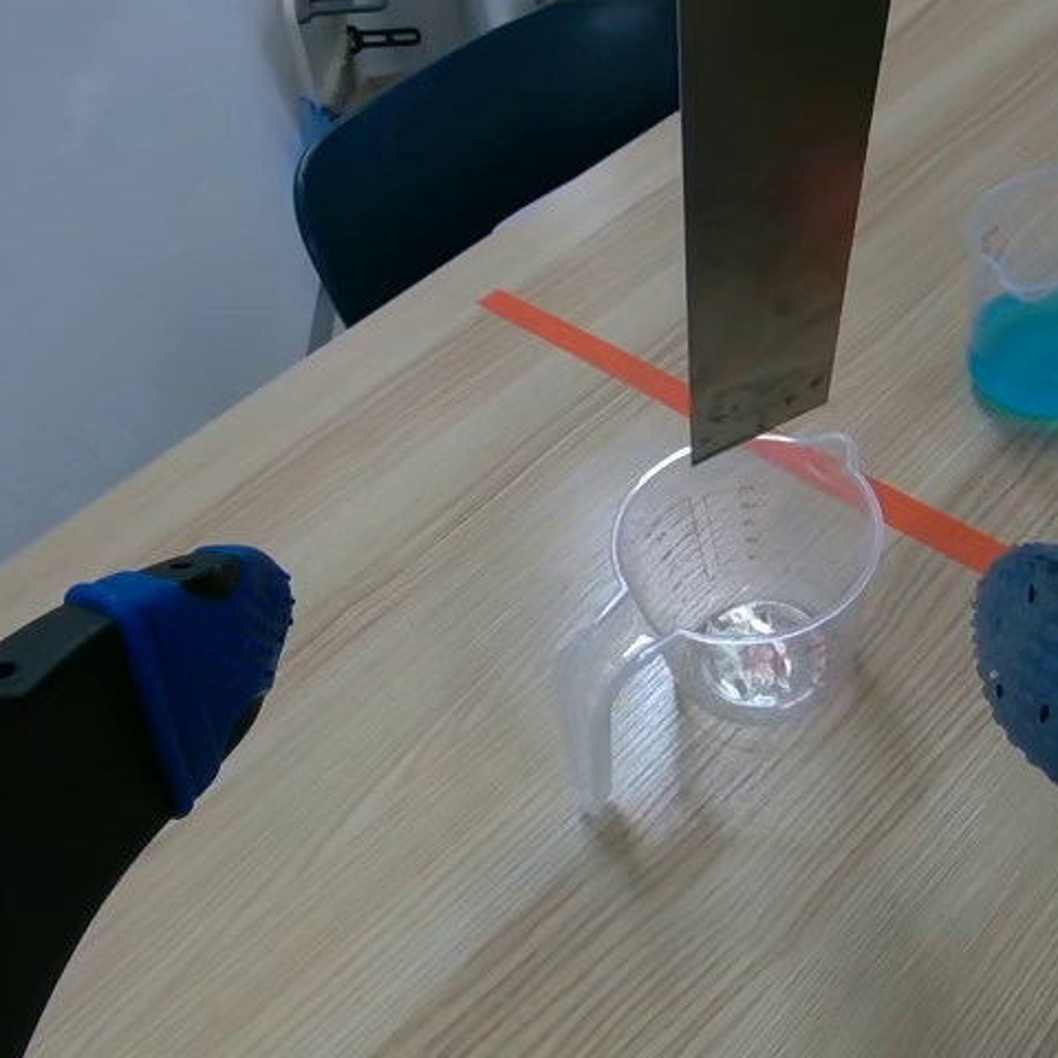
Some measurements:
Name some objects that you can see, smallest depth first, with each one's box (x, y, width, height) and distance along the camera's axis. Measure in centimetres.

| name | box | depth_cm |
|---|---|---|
| metal plate | [681, 0, 207, 463] | 21.1 |
| clear plastic measuring cup | [558, 434, 326, 379] | 37.9 |
| orange tape strip | [481, 291, 526, 282] | 38.1 |
| dark blue chair | [295, 0, 384, 324] | 68.0 |

